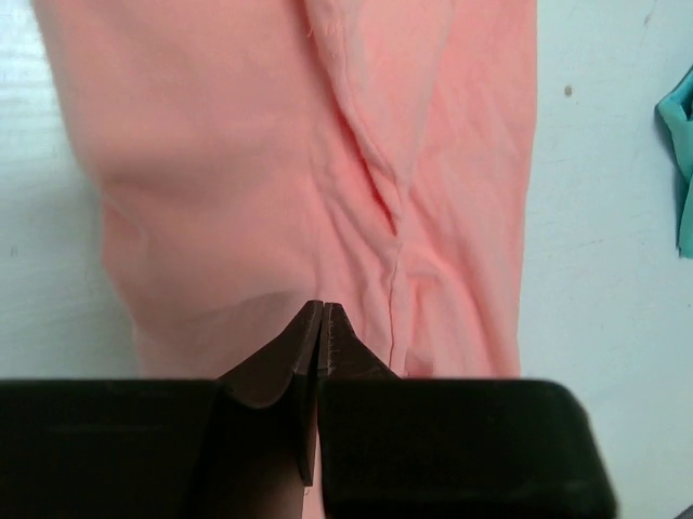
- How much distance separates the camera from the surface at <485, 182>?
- 221 millimeters
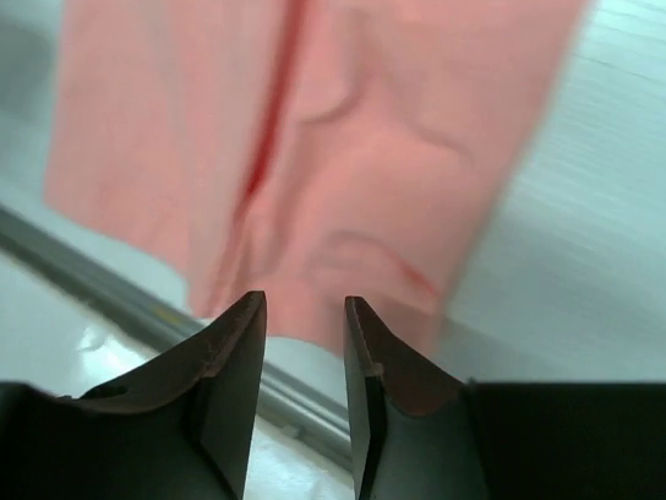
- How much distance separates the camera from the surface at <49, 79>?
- 250 millimeters
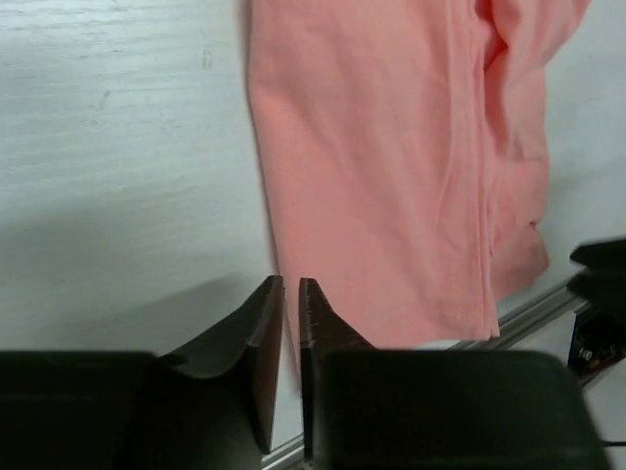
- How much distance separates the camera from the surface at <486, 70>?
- 234 millimeters
